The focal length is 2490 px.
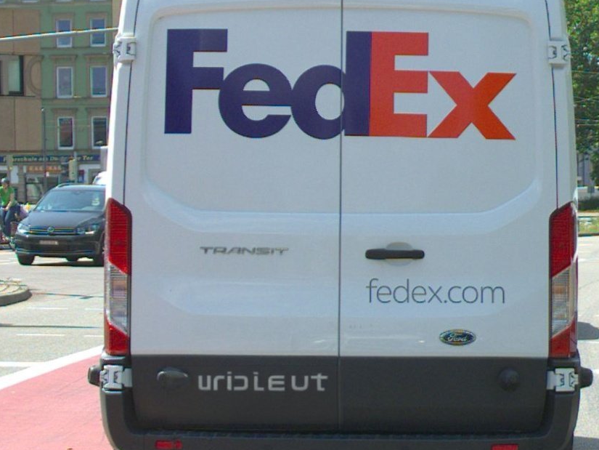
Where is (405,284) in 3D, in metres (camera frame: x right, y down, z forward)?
(0.42, 0.24, 9.94)

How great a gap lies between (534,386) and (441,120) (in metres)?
1.11

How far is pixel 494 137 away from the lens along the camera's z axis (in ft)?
32.3

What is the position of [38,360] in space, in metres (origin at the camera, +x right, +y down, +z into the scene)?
(-2.27, 1.17, 21.80)

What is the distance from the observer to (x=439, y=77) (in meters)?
9.87

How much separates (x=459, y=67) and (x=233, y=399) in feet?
5.17

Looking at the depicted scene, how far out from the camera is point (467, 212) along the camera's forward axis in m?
9.83

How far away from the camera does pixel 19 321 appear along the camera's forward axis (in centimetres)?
2814

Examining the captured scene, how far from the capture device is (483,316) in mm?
9760

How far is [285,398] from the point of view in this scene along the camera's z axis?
32.2 ft

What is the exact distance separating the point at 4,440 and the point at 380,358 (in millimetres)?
5694

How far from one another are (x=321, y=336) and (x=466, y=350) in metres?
0.58

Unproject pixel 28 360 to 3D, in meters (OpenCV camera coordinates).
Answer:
(-2.37, 1.17, 21.98)

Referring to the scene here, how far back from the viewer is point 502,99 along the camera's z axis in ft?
32.3

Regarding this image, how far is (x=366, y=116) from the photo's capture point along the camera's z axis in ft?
32.3

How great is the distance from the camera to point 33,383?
763 inches

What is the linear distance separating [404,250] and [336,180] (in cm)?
45

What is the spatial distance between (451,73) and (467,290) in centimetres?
86
